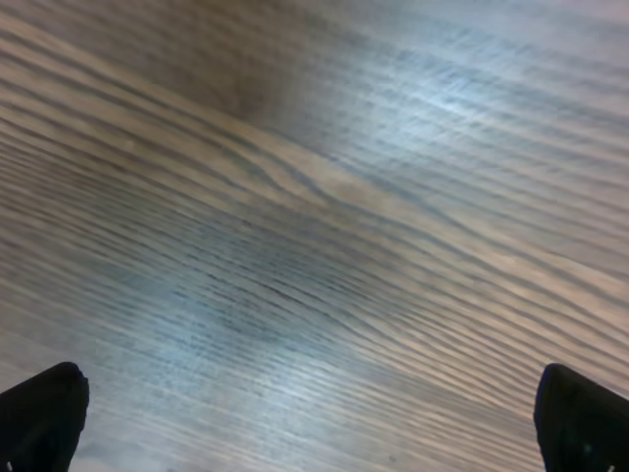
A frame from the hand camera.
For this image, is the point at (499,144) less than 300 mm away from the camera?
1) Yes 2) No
1) Yes

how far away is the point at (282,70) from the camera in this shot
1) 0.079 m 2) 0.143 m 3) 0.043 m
2) 0.143 m

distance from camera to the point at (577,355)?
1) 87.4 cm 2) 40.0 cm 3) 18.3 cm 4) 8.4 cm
3) 18.3 cm

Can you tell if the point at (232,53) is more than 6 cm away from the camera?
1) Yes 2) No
1) Yes

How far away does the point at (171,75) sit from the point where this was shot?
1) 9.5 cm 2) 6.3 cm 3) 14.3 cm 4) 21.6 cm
3) 14.3 cm

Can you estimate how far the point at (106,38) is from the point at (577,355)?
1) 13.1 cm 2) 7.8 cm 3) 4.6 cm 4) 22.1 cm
4) 22.1 cm

